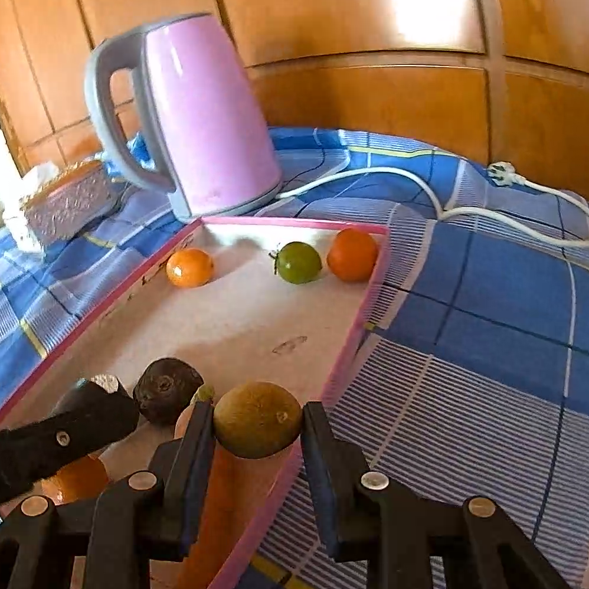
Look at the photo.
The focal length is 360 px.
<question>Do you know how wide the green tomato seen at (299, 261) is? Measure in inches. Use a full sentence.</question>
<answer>Side to side, the width of the green tomato seen at (299, 261) is about 1.3 inches.</answer>
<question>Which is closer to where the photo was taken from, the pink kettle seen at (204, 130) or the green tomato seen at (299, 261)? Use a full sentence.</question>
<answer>The nearer to the camera, of the pink kettle seen at (204, 130) and the green tomato seen at (299, 261), is the green tomato.</answer>
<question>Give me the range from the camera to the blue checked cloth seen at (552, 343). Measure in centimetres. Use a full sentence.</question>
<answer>The blue checked cloth seen at (552, 343) lies at roughly 18.4 centimetres from the camera.</answer>
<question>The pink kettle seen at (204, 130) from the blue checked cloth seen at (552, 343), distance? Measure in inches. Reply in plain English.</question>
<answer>Straight-line distance, the pink kettle seen at (204, 130) to the blue checked cloth seen at (552, 343): 14.3 inches.</answer>
